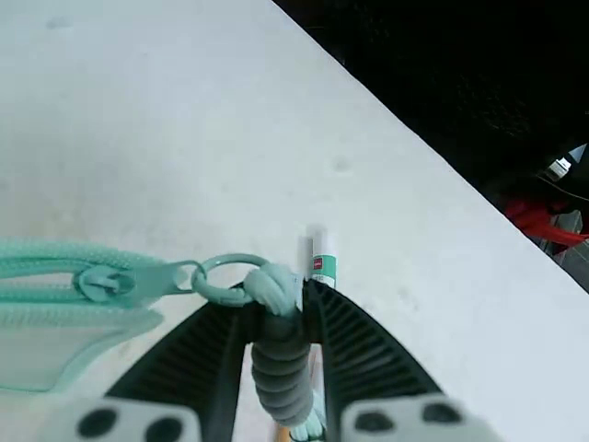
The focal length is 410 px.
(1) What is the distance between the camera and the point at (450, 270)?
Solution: Approx. 42.4 centimeters
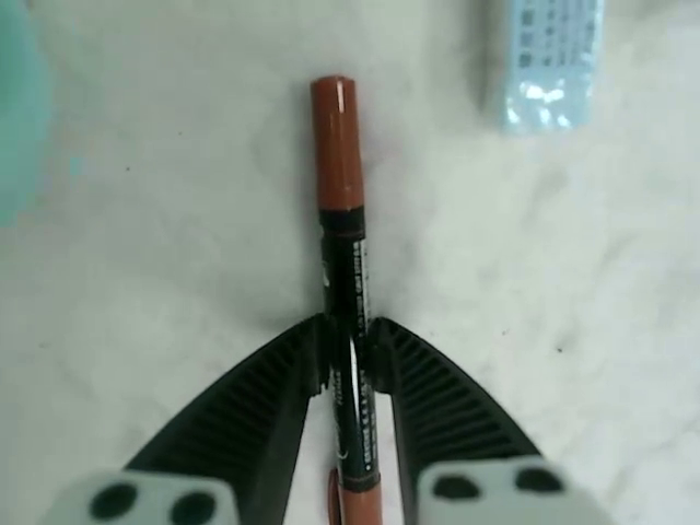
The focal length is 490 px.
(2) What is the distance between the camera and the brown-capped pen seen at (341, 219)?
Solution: Approx. 12.2 centimeters
